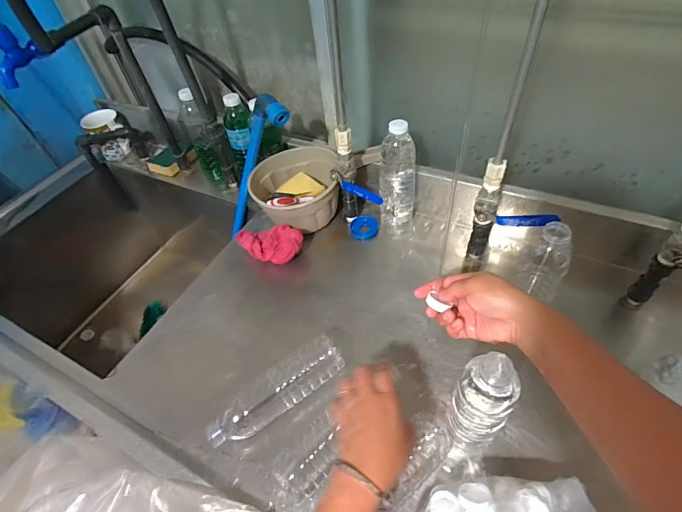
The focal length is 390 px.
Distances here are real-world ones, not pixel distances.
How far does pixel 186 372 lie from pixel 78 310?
2.211 feet

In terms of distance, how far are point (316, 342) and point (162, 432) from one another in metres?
0.252

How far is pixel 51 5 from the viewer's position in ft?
3.156

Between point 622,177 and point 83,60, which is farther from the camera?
point 83,60

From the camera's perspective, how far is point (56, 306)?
1000 millimetres

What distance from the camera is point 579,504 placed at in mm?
416

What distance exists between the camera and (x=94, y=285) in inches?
43.79

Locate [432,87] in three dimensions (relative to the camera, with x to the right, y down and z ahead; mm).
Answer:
(166, -307, 701)

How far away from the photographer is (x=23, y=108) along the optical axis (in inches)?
40.96

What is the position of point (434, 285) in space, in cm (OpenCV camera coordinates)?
(11.7, 3.6, 48.0)

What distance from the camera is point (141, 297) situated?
1191mm

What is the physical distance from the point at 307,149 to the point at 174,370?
48.5cm

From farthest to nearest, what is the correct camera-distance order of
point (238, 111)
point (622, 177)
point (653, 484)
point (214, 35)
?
point (214, 35), point (238, 111), point (622, 177), point (653, 484)

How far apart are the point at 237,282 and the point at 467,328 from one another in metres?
0.426

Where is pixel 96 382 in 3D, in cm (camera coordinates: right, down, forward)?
(-38.6, 20.0, 60.8)

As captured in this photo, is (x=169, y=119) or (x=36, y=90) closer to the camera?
(x=169, y=119)

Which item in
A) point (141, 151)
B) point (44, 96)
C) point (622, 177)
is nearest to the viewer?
point (622, 177)

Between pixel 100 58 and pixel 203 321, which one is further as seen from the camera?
pixel 100 58

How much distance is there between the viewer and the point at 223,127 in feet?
2.592

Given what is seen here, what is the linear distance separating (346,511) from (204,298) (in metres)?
0.448

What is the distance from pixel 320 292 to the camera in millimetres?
692

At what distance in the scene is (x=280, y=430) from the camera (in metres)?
0.548

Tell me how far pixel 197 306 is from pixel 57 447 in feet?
1.314
